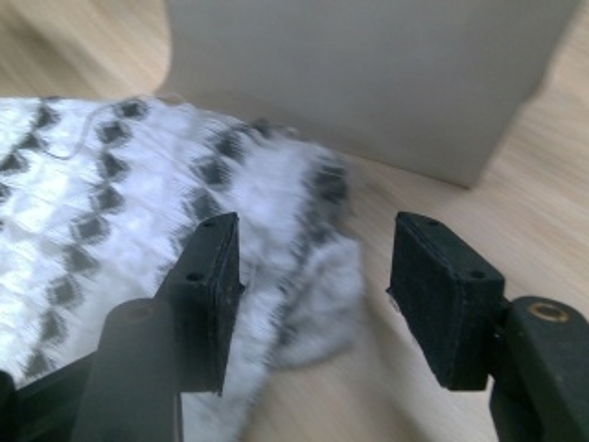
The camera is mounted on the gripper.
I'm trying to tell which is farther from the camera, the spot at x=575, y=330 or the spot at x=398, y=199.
spot at x=398, y=199
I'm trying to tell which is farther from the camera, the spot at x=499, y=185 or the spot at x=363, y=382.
spot at x=499, y=185
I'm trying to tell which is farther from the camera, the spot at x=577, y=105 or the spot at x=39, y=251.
spot at x=577, y=105
